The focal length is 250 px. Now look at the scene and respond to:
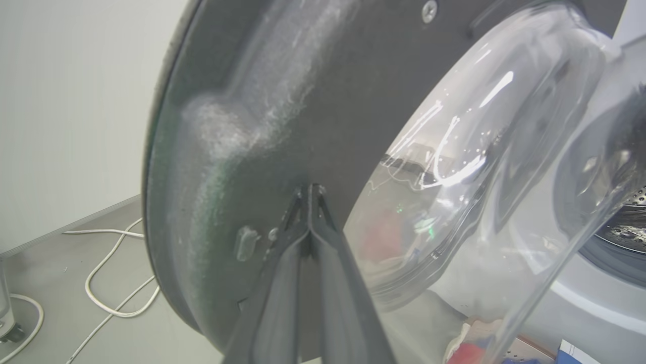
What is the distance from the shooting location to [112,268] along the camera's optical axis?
0.627m

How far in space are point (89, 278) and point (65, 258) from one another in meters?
0.117

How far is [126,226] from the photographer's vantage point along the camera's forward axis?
71.8 cm

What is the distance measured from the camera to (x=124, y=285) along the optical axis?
605 mm

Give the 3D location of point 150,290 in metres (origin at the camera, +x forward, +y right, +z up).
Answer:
(0.606, -0.429, -0.288)

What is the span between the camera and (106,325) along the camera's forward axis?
527mm

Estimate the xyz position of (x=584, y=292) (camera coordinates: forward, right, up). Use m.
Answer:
(0.418, 0.474, -0.213)

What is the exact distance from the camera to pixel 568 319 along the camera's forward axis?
1.445 feet

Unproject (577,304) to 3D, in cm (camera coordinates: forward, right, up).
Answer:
(42.2, 46.5, -23.5)

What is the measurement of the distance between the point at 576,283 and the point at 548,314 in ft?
0.279

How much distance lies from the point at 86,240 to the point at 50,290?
0.152m

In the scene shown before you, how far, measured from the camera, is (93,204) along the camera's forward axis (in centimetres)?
61.0

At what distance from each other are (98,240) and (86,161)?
0.871 ft

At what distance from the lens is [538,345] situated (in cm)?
43.9

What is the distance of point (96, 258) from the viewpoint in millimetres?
637

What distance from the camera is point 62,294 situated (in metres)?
0.552

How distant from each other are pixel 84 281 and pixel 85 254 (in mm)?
89
